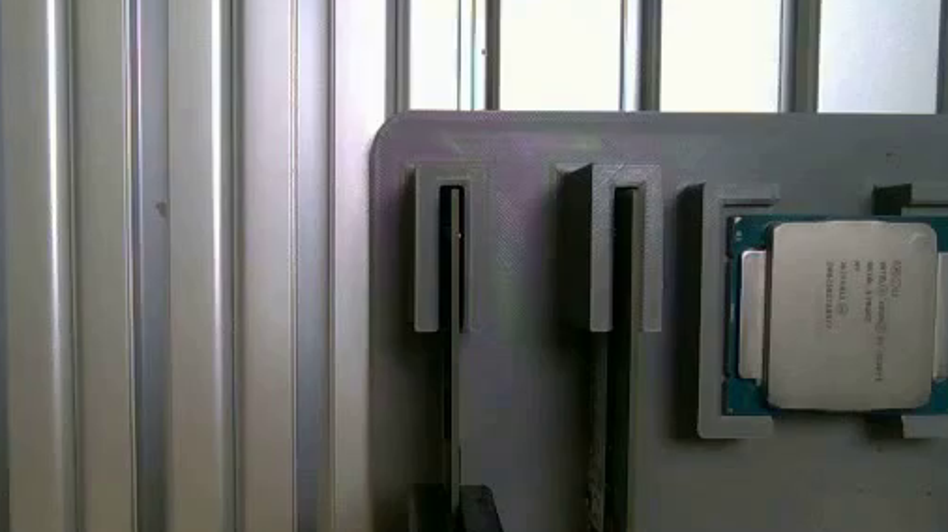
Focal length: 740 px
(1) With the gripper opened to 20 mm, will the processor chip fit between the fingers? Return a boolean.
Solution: False
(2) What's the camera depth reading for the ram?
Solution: 153 mm
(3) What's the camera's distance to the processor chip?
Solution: 161 mm
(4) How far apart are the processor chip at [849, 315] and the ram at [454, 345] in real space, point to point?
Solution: 88 mm
